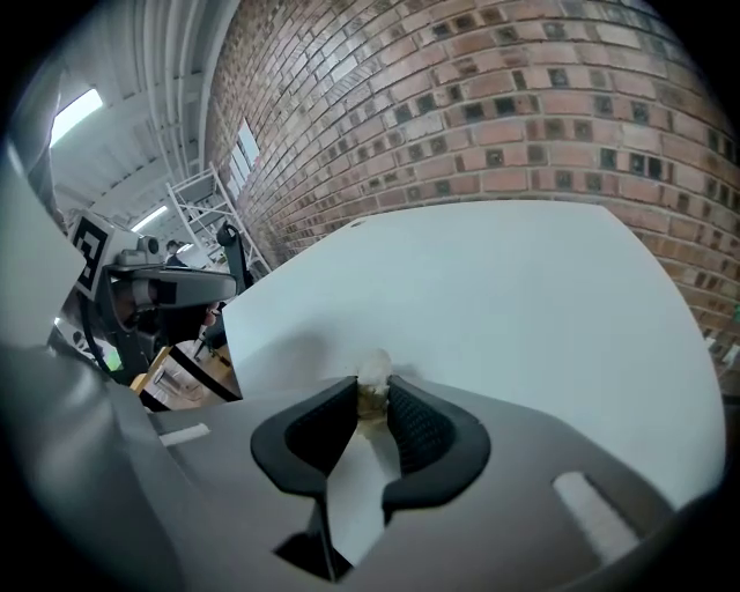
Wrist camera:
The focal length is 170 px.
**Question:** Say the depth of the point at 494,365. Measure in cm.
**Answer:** 10.3 centimetres

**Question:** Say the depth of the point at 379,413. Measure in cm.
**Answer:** 10.2 centimetres

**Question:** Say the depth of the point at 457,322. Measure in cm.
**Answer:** 14.5 centimetres

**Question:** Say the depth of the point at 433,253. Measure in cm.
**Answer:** 25.4 centimetres

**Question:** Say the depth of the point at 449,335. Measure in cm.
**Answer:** 13.7 centimetres

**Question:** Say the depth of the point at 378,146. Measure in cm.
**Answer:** 46.7 centimetres

